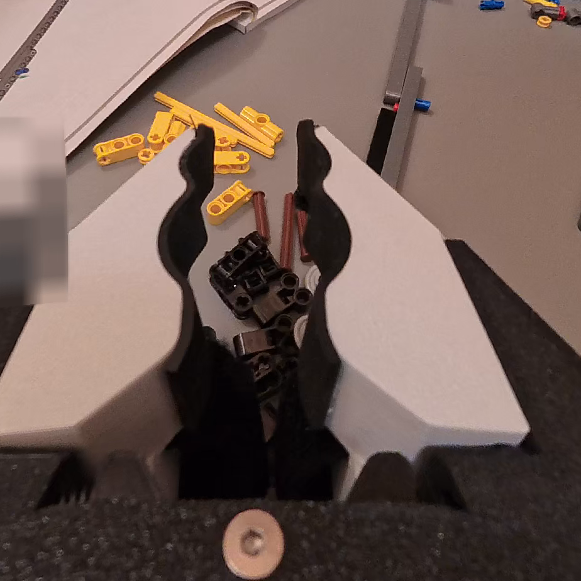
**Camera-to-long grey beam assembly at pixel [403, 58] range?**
About 0.267m from the camera.

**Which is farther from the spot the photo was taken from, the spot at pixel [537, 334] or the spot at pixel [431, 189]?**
The farther one is the spot at pixel [431, 189].

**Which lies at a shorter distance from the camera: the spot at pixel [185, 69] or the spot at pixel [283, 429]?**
The spot at pixel [283, 429].

